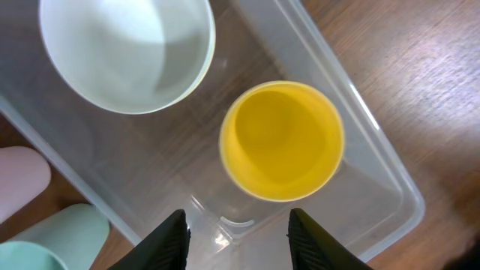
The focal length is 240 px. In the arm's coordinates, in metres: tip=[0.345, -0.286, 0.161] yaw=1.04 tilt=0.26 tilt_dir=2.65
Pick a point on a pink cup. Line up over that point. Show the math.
Pink cup: pixel (24, 165)
Spot straight below the gripper: (240, 166)
Gap right in the image ≈ -0.214 m
Gap up in the image ≈ -0.026 m
Image right, in the arm's axes = (cos(yaw), sin(yaw)) = (cos(1.04), sin(1.04)) = (0.506, 0.862)
Image up, in the arm's axes = (-sin(yaw), cos(yaw)) = (-0.862, 0.506)
Move = gap right × image right + gap up × image up = -0.214 × (0.506, 0.862) + (-0.026) × (-0.862, 0.506) = (-0.086, -0.198) m
Target = tip + move = (0.345, -0.286) + (-0.086, -0.198) = (0.259, -0.484) m
Distance to move = √((-0.086)² + (-0.198)²) = 0.216 m
Lined up already (within 0.02 m)? 0.216 ≥ 0.02, so no
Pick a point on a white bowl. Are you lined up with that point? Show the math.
White bowl: pixel (130, 47)
Spot straight below the gripper: (240, 166)
Gap right in the image ≈ -0.099 m
Gap up in the image ≈ 0.084 m
Image right, in the arm's axes = (cos(yaw), sin(yaw)) = (cos(1.04), sin(1.04)) = (0.506, 0.862)
Image up, in the arm's axes = (-sin(yaw), cos(yaw)) = (-0.862, 0.506)
Move = gap right × image right + gap up × image up = -0.099 × (0.506, 0.862) + 0.084 × (-0.862, 0.506) = (-0.123, -0.043) m
Target = tip + move = (0.345, -0.286) + (-0.123, -0.043) = (0.222, -0.329) m
Distance to move = √((-0.123)² + (-0.043)²) = 0.130 m
Lined up (within 0.02 m)? 0.130 ≥ 0.02, so no
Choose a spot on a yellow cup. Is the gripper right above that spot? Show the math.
Yellow cup: pixel (274, 124)
Spot straight below the gripper: (240, 166)
Gap right in the image ≈ 0.032 m
Gap up in the image ≈ 0.015 m
Image right, in the arm's axes = (cos(yaw), sin(yaw)) = (cos(1.04), sin(1.04)) = (0.506, 0.862)
Image up, in the arm's axes = (-sin(yaw), cos(yaw)) = (-0.862, 0.506)
Move = gap right × image right + gap up × image up = 0.032 × (0.506, 0.862) + 0.015 × (-0.862, 0.506) = (0.003, 0.035) m
Target = tip + move = (0.345, -0.286) + (0.003, 0.035) = (0.348, -0.251) m
Distance to move = √(0.003² + 0.035²) = 0.035 m
Lined up (within 0.02 m)? 0.035 ≥ 0.02, so no
